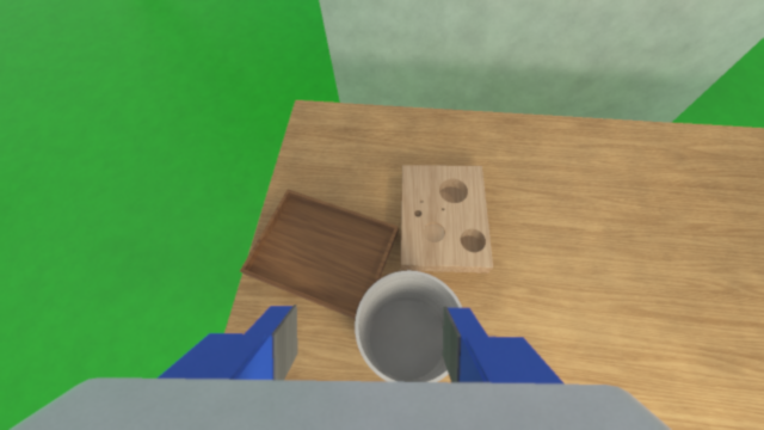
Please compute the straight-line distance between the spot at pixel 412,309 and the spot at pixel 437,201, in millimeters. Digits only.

159

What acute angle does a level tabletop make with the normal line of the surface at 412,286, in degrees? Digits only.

1

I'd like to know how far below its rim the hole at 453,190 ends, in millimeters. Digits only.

23

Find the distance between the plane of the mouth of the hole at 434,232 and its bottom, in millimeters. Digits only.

5

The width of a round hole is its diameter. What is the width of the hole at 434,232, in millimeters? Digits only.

31

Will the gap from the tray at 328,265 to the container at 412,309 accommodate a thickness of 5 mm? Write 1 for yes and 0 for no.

1

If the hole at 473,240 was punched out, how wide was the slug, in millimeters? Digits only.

35

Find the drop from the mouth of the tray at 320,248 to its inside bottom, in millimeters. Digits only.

14

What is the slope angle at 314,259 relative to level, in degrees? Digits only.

0

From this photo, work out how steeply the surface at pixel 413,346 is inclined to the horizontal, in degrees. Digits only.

0

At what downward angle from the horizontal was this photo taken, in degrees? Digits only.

64

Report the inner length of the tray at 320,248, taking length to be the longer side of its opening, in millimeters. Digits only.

174

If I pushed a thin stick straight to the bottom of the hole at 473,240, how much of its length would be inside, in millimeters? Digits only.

25

